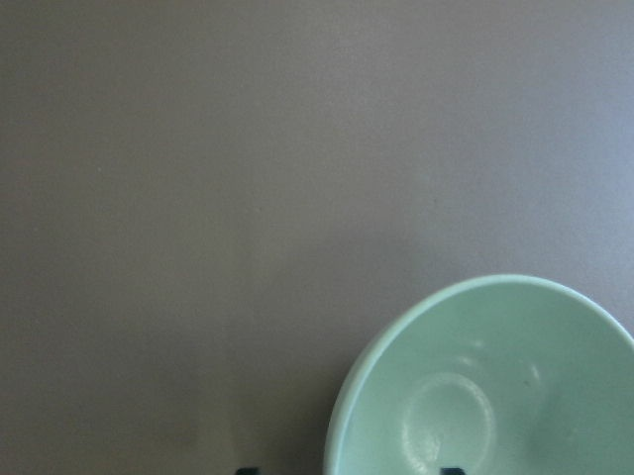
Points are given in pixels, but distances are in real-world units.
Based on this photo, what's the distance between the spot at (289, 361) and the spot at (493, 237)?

4.8 inches

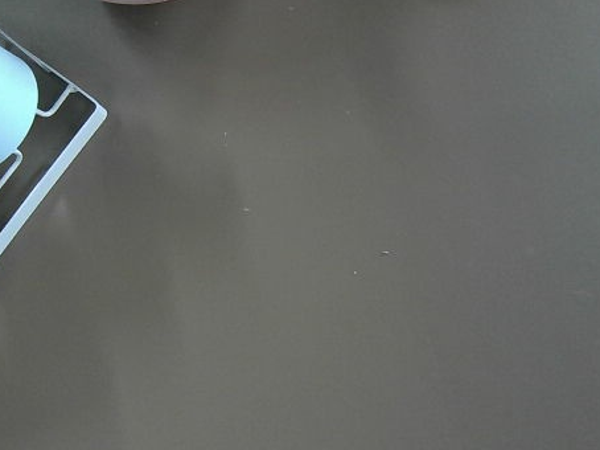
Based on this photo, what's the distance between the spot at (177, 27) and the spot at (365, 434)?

11.3 inches

